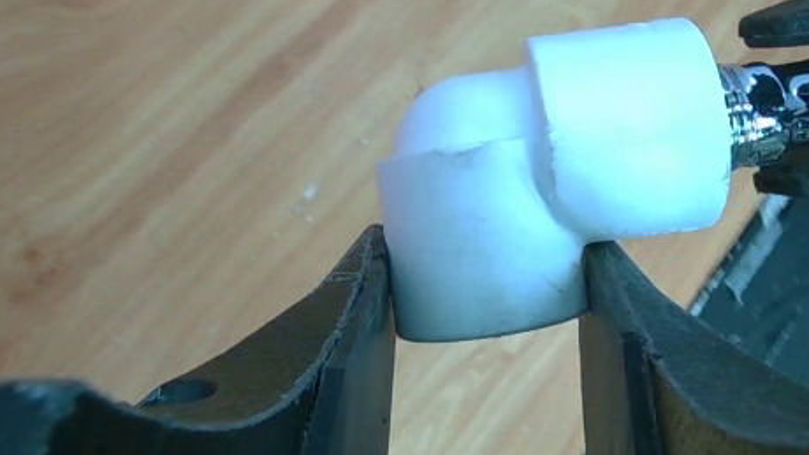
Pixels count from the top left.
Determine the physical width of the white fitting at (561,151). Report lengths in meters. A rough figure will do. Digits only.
0.06
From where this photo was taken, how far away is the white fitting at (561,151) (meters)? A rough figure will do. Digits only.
0.12
